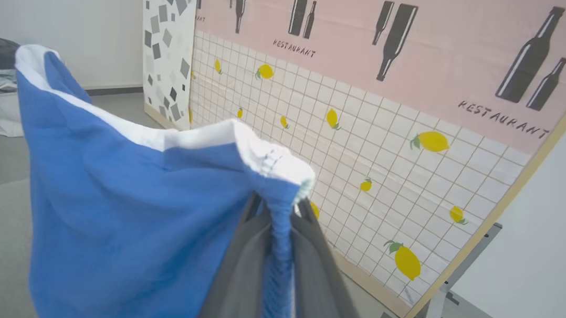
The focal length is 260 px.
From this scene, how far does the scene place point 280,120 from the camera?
0.957 m

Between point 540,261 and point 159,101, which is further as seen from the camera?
point 159,101

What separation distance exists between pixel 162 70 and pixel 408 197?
137.3cm

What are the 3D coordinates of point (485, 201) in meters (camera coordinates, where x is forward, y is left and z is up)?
(0.627, -0.475, -0.101)

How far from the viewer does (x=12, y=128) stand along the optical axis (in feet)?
3.899

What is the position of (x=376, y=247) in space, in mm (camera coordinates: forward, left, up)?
(833, -292, -278)

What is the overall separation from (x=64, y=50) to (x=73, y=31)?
13.3cm

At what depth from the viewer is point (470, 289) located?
2.733 feet

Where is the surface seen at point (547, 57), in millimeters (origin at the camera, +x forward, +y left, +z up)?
(510, -518, 197)

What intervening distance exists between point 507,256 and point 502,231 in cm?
7.8

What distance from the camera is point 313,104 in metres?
0.857

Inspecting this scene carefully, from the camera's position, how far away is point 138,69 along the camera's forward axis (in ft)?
6.307

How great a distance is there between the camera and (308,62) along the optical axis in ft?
2.721

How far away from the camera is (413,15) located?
0.629 meters

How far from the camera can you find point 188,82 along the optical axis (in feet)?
4.203

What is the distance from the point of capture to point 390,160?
745mm

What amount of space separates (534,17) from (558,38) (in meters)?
0.060

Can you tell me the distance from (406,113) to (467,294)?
63.0 cm

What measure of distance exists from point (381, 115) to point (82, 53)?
192.7 centimetres

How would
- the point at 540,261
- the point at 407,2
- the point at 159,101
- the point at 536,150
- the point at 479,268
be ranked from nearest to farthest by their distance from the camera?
1. the point at 536,150
2. the point at 407,2
3. the point at 540,261
4. the point at 479,268
5. the point at 159,101

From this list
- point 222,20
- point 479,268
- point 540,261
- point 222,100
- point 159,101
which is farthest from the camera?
point 159,101

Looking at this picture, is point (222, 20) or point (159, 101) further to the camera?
point (159, 101)

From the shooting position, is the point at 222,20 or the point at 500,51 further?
the point at 222,20
